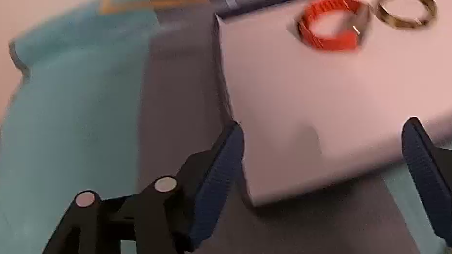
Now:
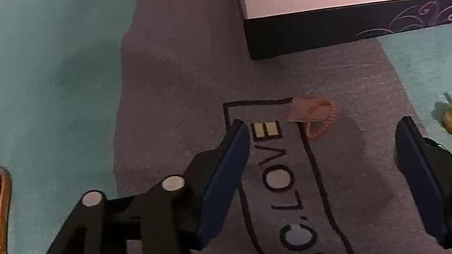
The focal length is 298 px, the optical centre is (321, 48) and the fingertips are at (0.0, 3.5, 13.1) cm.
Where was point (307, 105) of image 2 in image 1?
out of view
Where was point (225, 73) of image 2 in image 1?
[238, 233]
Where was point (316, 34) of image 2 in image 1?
[320, 181]
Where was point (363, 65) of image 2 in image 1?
[369, 213]
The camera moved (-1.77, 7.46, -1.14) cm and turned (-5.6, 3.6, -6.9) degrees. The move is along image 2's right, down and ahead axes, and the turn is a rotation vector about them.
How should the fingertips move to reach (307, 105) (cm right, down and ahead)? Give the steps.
Match in image 1: out of view, so can't triangulate
Depth ~ 15.7 cm
Right of the camera = (x - centre x) * depth / focal length = (307 - 321) * 15.7 / 298 = -0.7 cm
Down from the camera = (y - centre y) * depth / focal length = (105 - 48) * 15.7 / 298 = 3.0 cm
Offset = (right, down, depth) - fingertips = (-0.7, 3.0, 15.7) - (0.0, 3.5, 13.1) = (-0.7, -0.5, 2.6) cm
Between the fingers? no
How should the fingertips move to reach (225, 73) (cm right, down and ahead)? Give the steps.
Match in image 1: (238, 233)
Lens distortion: too large to triangulate
Depth ~ 16.5 cm
Right of the camera ~ -5.5 cm
Down from the camera ~ 1.4 cm
Offset = (right, down, depth) - fingertips = (-5.5, 1.4, 16.5) - (0.0, 3.5, 13.1) = (-5.5, -2.1, 3.4) cm
Between the fingers? no
